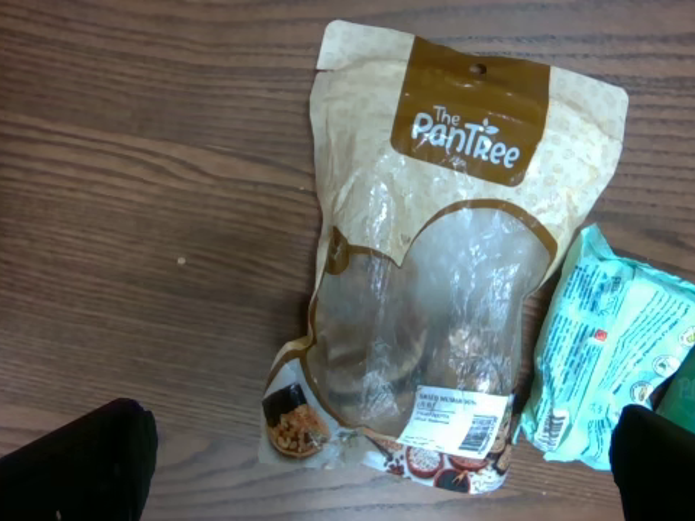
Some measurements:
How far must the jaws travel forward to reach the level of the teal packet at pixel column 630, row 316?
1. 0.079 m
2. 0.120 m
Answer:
2
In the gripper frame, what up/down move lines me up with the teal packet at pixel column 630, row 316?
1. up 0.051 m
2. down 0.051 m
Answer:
2
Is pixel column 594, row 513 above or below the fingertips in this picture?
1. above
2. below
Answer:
2
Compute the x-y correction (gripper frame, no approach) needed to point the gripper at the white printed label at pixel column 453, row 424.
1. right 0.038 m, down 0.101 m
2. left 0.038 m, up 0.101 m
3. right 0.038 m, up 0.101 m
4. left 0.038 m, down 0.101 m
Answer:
1
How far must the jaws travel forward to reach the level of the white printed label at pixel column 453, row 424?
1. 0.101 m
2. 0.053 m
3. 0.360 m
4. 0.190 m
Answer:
1
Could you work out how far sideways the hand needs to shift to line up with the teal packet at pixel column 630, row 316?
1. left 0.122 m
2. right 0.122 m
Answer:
2
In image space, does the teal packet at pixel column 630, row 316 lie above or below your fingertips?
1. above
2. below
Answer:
1
